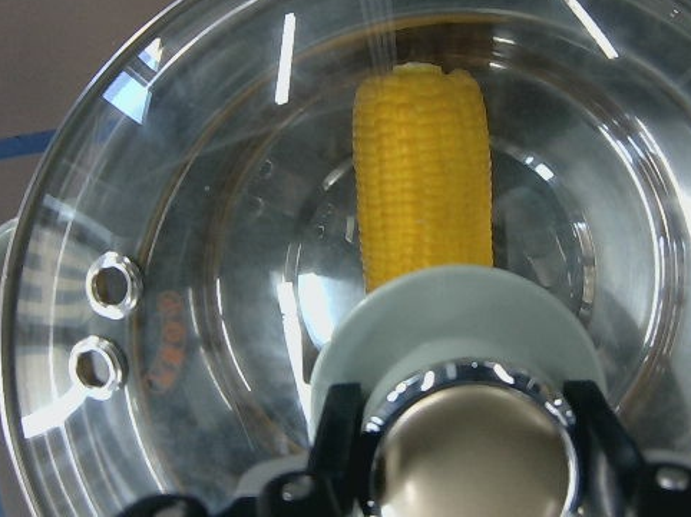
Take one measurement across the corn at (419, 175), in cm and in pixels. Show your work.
True size: about 5.0 cm
Opposite edges: (355, 178), (490, 172)
Size in pixels = sqrt((490 - 355)^2 + (178 - 172)^2) = 135 px
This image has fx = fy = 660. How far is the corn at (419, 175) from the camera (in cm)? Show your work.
Distance = focal length * true size / size in pixels = 660 * 5.0 / 135 = 24.4 cm
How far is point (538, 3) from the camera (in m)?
0.203
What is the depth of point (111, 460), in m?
0.192
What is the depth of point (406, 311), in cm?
15.4
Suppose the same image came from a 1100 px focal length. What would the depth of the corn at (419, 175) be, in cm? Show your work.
Distance = focal length * true size / size in pixels = 1100 * 5.0 / 135 = 40.7 cm
